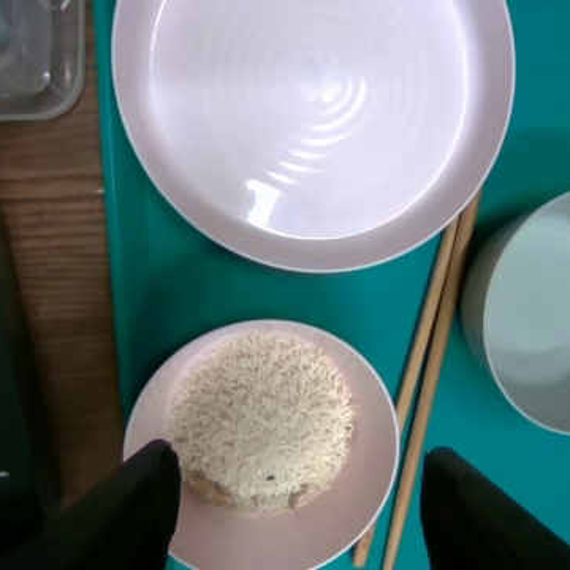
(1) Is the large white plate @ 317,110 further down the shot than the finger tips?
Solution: no
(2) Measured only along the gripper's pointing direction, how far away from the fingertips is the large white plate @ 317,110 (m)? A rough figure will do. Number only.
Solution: 0.19
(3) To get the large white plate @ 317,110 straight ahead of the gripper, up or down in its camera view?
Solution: up
